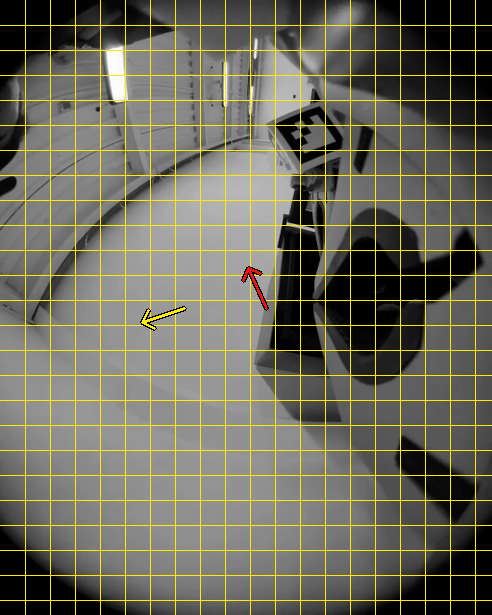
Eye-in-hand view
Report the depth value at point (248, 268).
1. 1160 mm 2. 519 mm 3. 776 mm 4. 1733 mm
3
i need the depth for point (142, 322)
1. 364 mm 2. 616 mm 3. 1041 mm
2
